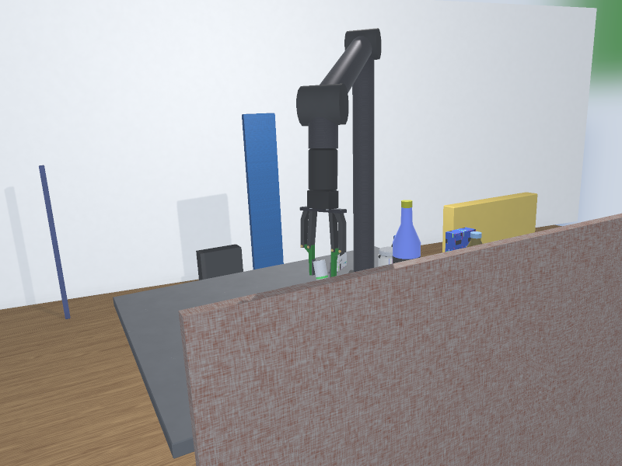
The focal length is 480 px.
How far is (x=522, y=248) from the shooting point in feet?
2.478

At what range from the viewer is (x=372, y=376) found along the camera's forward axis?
65.7 centimetres

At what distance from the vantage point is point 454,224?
244.9 centimetres

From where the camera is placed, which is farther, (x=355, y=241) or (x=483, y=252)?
(x=355, y=241)

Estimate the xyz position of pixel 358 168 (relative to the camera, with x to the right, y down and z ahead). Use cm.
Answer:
(11.0, -14.8, 111.4)

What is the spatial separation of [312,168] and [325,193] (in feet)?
0.146

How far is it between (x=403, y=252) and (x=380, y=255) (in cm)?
17.5

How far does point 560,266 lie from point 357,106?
1.782 feet

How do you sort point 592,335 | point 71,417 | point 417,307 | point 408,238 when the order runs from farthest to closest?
point 71,417, point 408,238, point 592,335, point 417,307

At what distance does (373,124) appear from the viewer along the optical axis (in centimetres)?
110.5

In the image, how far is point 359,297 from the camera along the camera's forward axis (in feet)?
2.036

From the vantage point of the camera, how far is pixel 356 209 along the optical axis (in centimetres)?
113.5

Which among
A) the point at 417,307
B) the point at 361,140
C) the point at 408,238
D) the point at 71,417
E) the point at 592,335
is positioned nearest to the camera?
the point at 417,307

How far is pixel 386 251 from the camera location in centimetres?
144.1

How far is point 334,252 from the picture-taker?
0.809m

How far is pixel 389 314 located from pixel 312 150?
29.9cm

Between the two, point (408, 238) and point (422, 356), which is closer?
point (422, 356)

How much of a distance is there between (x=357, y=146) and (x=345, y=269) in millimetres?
683

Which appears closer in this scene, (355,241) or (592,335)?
(592,335)

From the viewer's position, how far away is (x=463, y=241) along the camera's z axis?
1.442 metres

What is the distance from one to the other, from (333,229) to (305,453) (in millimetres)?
345

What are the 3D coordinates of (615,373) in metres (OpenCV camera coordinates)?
(0.610, 0.281, 0.965)

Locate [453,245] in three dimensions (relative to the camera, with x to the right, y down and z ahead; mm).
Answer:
(423, 36, 1430)
